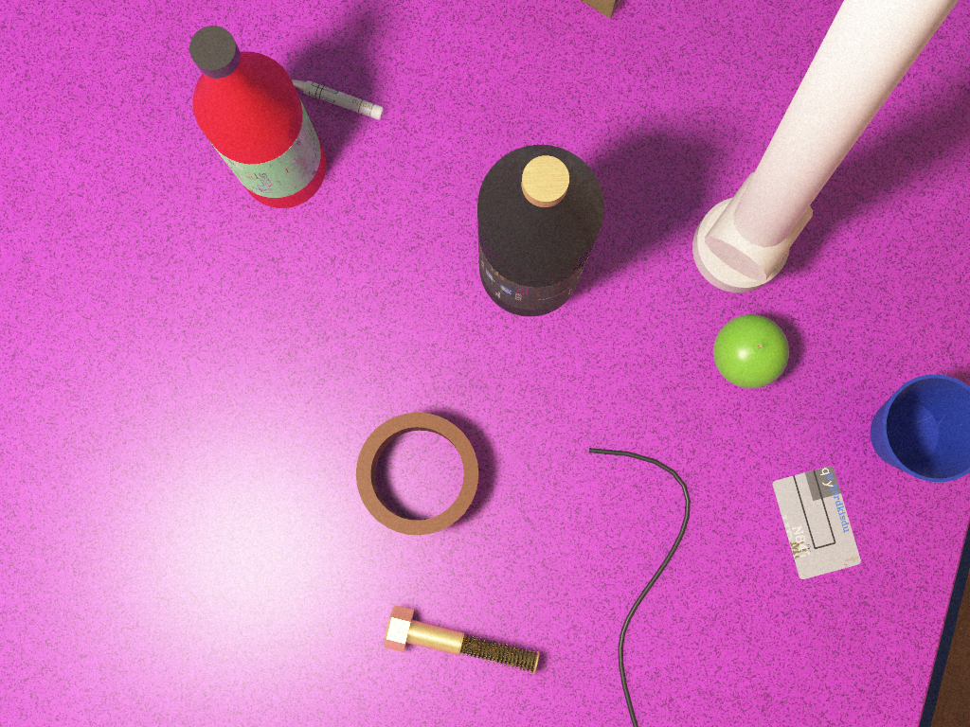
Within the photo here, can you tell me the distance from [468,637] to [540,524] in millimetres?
112

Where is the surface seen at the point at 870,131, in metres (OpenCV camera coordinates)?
(0.337, -0.204, 1.168)

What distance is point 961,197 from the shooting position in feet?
3.81

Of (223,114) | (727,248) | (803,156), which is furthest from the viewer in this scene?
(727,248)

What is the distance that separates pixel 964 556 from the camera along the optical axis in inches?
78.31

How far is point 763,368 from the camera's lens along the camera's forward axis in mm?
1092

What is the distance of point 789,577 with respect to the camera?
1.13m

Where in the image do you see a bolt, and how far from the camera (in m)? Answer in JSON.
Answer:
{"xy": [452, 642], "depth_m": 1.096}

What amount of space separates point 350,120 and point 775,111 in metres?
0.37

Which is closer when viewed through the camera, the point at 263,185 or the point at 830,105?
the point at 830,105

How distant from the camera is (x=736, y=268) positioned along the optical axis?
3.557 feet

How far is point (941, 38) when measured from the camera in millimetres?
1177

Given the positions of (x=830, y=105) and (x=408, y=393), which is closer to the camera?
(x=830, y=105)

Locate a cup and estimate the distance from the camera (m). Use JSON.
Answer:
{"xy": [925, 429], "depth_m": 1.136}

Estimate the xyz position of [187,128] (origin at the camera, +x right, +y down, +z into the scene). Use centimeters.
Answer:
(-26.1, -20.6, 116.9)

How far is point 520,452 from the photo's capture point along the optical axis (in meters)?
1.14

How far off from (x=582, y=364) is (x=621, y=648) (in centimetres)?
24.2

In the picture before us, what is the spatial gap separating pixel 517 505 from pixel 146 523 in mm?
316

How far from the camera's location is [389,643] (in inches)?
43.15
